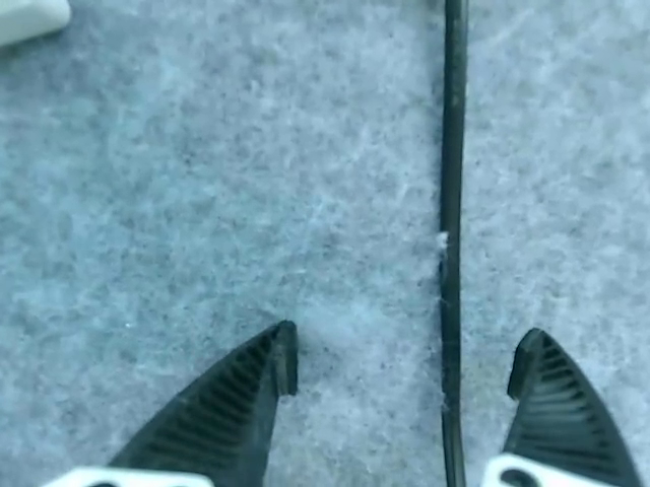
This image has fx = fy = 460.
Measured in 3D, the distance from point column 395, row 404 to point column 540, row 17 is 11 cm.
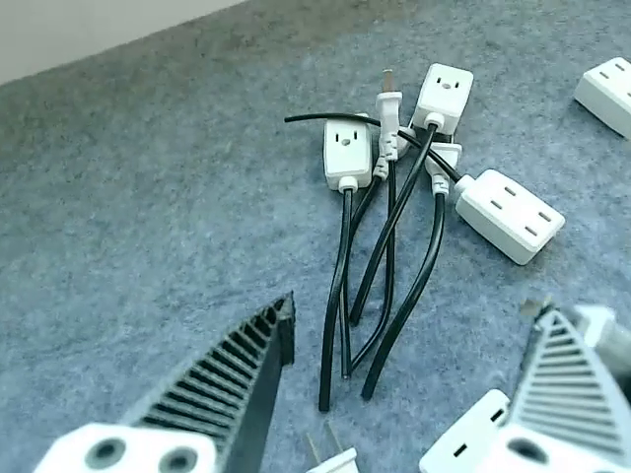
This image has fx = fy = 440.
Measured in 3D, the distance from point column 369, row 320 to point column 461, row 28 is 24 cm.
